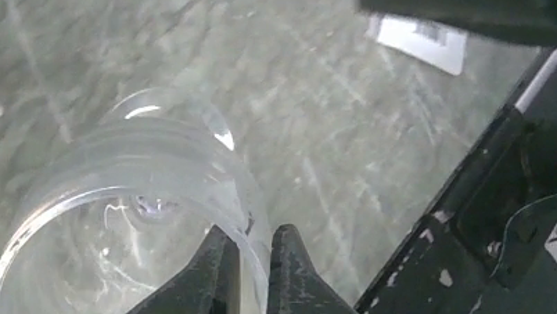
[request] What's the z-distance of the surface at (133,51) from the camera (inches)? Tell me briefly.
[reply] Approximately 13.4 inches.
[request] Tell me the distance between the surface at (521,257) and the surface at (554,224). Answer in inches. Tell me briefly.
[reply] Approximately 1.6 inches.
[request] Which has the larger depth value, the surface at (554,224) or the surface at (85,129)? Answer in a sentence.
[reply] The surface at (554,224) sits farther back.
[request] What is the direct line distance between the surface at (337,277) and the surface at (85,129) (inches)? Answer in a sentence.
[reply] I get 6.7 inches.
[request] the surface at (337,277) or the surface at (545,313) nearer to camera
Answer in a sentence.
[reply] Pretty sure it's the surface at (337,277).
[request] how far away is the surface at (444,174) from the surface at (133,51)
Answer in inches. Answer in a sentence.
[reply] They're about 8.7 inches apart.
